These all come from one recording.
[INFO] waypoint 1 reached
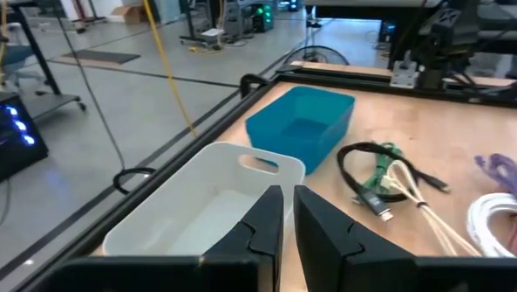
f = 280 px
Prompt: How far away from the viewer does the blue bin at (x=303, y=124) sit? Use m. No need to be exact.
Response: Approximately 0.56 meters.

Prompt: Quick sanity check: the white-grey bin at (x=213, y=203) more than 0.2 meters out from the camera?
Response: Yes

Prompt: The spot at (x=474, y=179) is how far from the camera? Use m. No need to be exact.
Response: Maybe 0.40 meters.

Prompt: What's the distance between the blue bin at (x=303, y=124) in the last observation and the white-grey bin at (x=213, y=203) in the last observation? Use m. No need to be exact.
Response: About 0.26 meters, straight-line.

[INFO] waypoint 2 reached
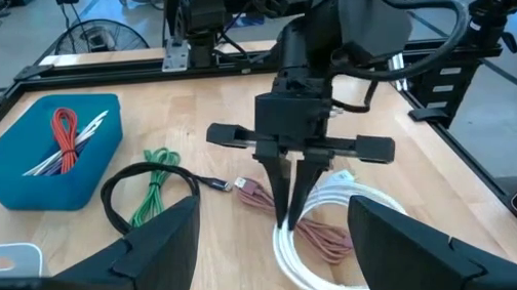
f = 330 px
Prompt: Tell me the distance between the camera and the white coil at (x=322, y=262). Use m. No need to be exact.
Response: The white coil at (x=322, y=262) sits about 0.34 meters away.

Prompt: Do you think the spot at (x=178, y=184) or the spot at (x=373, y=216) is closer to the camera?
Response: the spot at (x=373, y=216)

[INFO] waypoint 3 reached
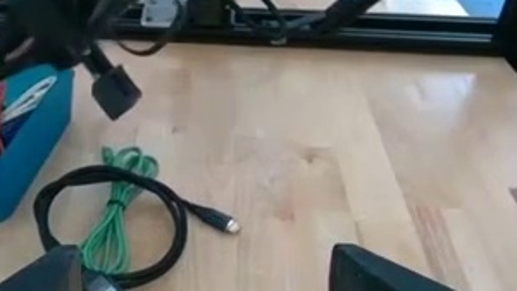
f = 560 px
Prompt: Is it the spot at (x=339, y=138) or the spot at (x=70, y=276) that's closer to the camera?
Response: The spot at (x=70, y=276) is nearer.

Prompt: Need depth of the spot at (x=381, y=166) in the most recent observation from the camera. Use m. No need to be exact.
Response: Roughly 0.53 meters from the viewpoint.

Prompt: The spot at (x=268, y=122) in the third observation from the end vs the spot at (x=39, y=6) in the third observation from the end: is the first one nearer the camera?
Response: Yes

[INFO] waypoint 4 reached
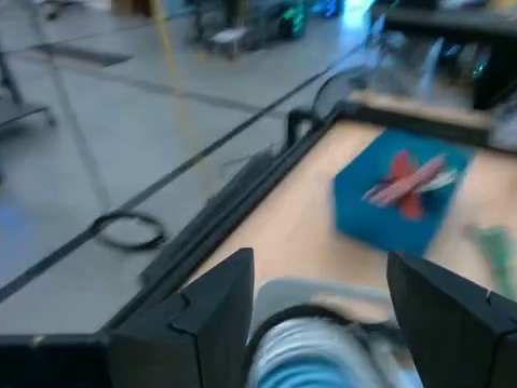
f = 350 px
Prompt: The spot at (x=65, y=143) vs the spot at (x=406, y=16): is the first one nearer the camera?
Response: No

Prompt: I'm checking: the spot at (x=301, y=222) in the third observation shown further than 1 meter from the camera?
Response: No

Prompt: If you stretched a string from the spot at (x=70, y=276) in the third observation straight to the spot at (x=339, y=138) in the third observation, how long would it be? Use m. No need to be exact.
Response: Looks like 0.48 meters.

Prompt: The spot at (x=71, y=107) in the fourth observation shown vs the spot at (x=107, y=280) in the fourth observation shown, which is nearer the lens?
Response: the spot at (x=107, y=280) in the fourth observation shown

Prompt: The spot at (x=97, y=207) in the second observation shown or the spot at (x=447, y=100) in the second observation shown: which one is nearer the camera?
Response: The spot at (x=97, y=207) in the second observation shown.

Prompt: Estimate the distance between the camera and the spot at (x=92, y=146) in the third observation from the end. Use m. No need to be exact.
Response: Looks like 0.41 meters.

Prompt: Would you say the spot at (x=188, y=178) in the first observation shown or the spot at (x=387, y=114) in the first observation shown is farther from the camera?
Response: I'd go with the spot at (x=387, y=114) in the first observation shown.

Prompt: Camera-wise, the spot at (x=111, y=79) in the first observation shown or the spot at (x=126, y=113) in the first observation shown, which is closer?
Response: That's the spot at (x=126, y=113) in the first observation shown.

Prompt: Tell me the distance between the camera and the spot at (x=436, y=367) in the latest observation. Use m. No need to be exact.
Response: Looks like 0.08 meters.

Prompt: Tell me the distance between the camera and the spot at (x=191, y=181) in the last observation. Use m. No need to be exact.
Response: Approximately 2.09 meters.

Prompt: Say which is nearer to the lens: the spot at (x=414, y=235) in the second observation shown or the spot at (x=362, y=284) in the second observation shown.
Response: The spot at (x=414, y=235) in the second observation shown is closer.

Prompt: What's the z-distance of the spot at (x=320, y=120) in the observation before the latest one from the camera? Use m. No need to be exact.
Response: Approximately 0.58 meters.

